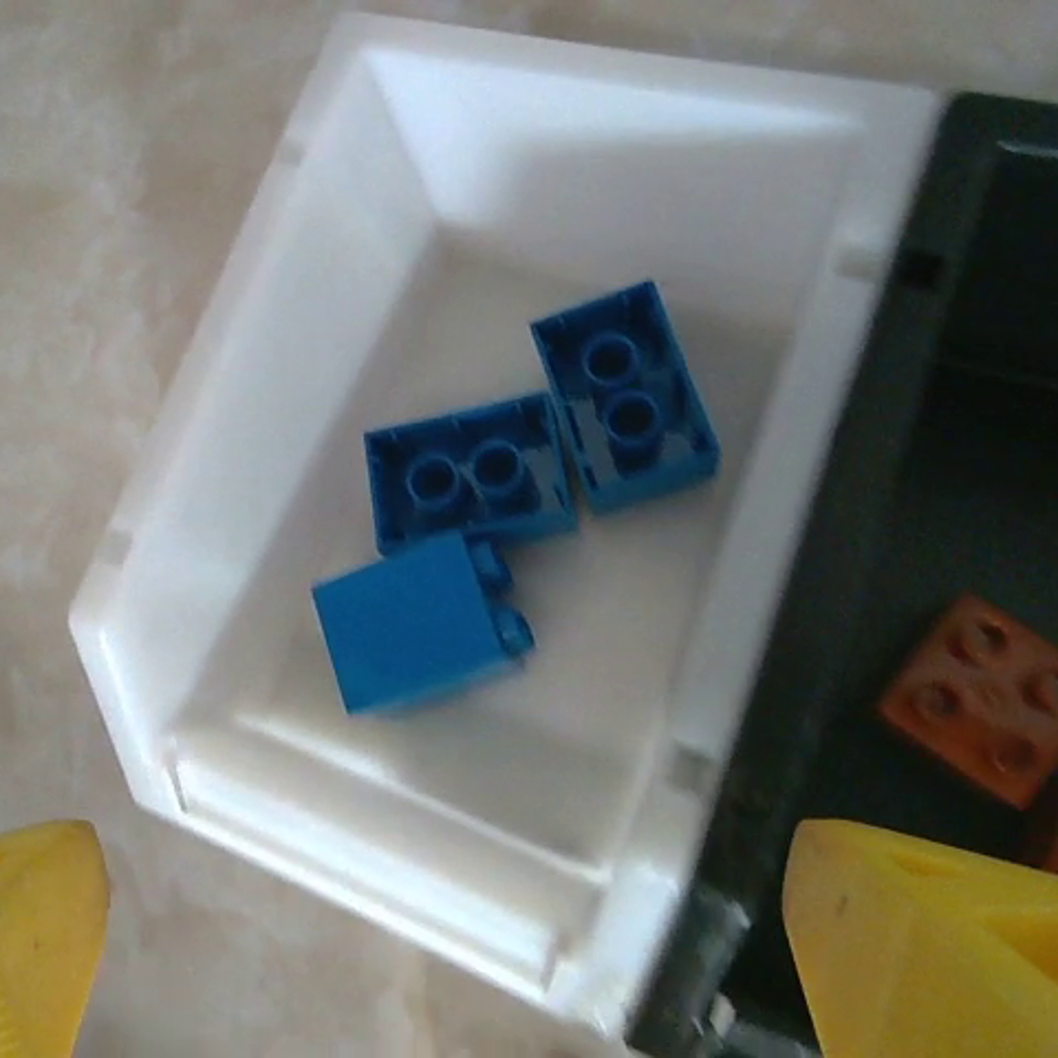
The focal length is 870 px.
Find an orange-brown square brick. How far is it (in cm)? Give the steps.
Pixel: (986, 695)
Opposite edges: (948, 764), (1037, 635)
Span in the image = sqrt((1037 - 948)**2 + (764 - 635)**2) = 157 px
Real span ~ 3.2 cm
Distance = focal length * real span / span in the image = 870 * 3.2 / 157 = 17.7 cm
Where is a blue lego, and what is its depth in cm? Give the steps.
Pixel: (640, 435)
Opposite edges: (590, 302), (660, 493)
Span in the image = sqrt((660 - 590)**2 + (493 - 302)**2) = 203 px
Real span ~ 4.9 cm
Distance = focal length * real span / span in the image = 870 * 4.9 / 203 = 21.0 cm
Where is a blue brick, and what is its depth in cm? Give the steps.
Pixel: (477, 472)
Opposite edges: (372, 497), (560, 460)
Span in the image = sqrt((560 - 372)**2 + (497 - 460)**2) = 192 px
Real span ~ 4.7 cm
Distance = focal length * real span / span in the image = 870 * 4.7 / 192 = 21.3 cm
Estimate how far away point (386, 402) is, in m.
0.246
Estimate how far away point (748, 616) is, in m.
0.137
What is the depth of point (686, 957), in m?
0.141
